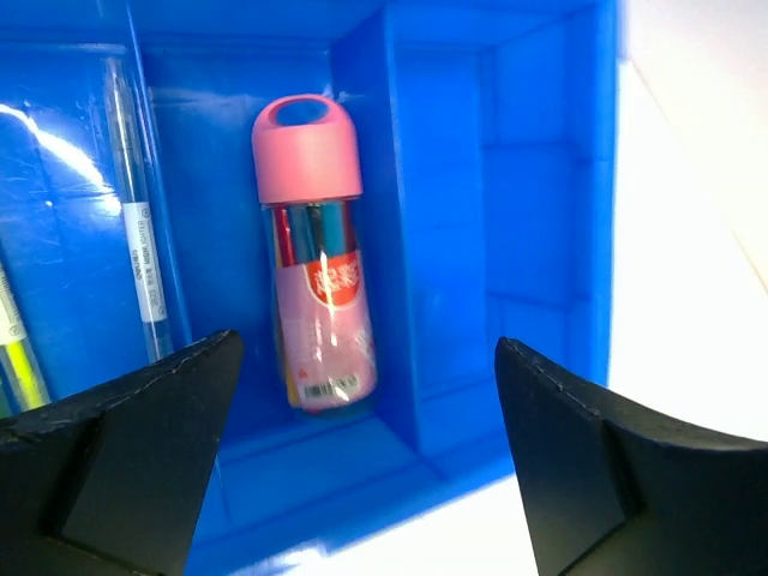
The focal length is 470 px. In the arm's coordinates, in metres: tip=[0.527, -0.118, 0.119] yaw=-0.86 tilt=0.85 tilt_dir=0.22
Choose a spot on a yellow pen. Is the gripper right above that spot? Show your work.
Yellow pen: at (17, 357)
Where the gripper would land: (313, 316)
Offset right in the picture ≈ -0.105 m
Offset up in the picture ≈ -0.014 m
Picture right, in the arm's axes = (cos(yaw), sin(yaw)) = (cos(-0.86), sin(-0.86)) = (0.652, -0.758)
Picture up, in the arm's axes = (-sin(yaw), cos(yaw)) = (0.758, 0.652)
Move = offset right * picture right + offset up * picture up = -0.105 * (0.652, -0.758) + (-0.014) * (0.758, 0.652) = (-0.079, 0.070) m
Goal = tip + move = (0.527, -0.118) + (-0.079, 0.070) = (0.448, -0.048) m
Length of the move = sqrt((-0.079)^2 + 0.070^2) = 0.106 m
Lined up (within 0.02 m)? 0.106 >= 0.02, so no
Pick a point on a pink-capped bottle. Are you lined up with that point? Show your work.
Pink-capped bottle: at (305, 143)
Where the gripper would land: (313, 316)
Offset right in the picture ≈ -0.003 m
Offset up in the picture ≈ 0.067 m
Picture right, in the arm's axes = (cos(yaw), sin(yaw)) = (cos(-0.86), sin(-0.86)) = (0.652, -0.758)
Picture up, in the arm's axes = (-sin(yaw), cos(yaw)) = (0.758, 0.652)
Move = offset right * picture right + offset up * picture up = -0.003 * (0.652, -0.758) + 0.067 * (0.758, 0.652) = (0.049, 0.046) m
Goal = tip + move = (0.527, -0.118) + (0.049, 0.046) = (0.576, -0.072) m
Length of the move = sqrt(0.049^2 + 0.046^2) = 0.067 m
Lined up (within 0.02 m)? 0.067 >= 0.02, so no
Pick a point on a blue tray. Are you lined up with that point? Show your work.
Blue tray: at (481, 102)
Where the gripper would land: (313, 316)
Offset right in the picture ≈ 0.105 m
Offset up in the picture ≈ 0.100 m
Picture right, in the arm's axes = (cos(yaw), sin(yaw)) = (cos(-0.86), sin(-0.86)) = (0.652, -0.758)
Picture up, in the arm's axes = (-sin(yaw), cos(yaw)) = (0.758, 0.652)
Move = offset right * picture right + offset up * picture up = 0.105 * (0.652, -0.758) + 0.100 * (0.758, 0.652) = (0.144, -0.014) m
Goal = tip + move = (0.527, -0.118) + (0.144, -0.014) = (0.671, -0.132) m
Length of the move = sqrt(0.144^2 + (-0.014)^2) = 0.145 m
Lined up (within 0.02 m)? 0.145 >= 0.02, so no
